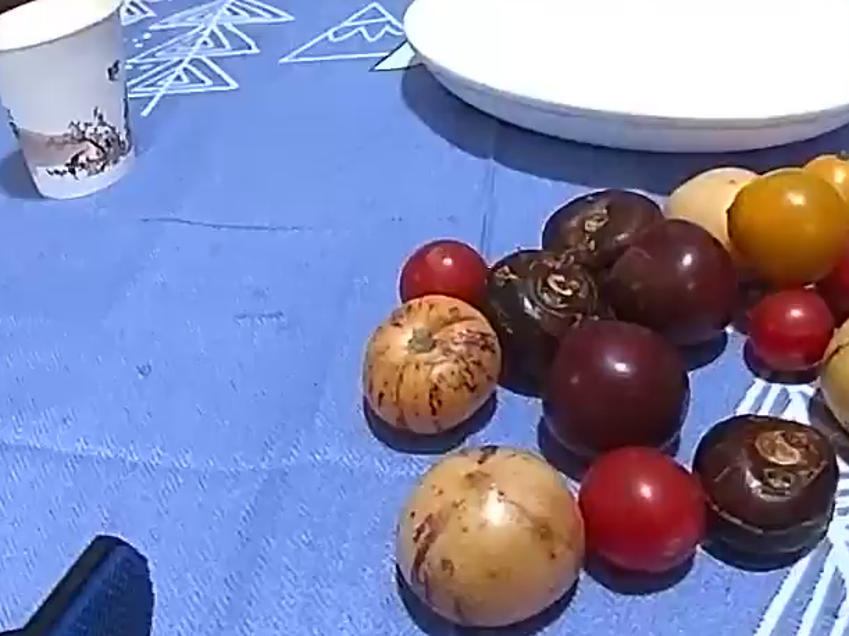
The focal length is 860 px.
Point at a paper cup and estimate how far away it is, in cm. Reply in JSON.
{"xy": [53, 54], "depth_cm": 31.9}
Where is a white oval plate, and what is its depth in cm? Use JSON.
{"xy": [600, 47], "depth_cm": 45.7}
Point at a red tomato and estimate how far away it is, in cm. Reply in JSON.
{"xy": [639, 499], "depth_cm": 19.6}
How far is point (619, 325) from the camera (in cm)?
23.0
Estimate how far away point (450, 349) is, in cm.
23.4
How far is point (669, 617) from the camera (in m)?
0.19
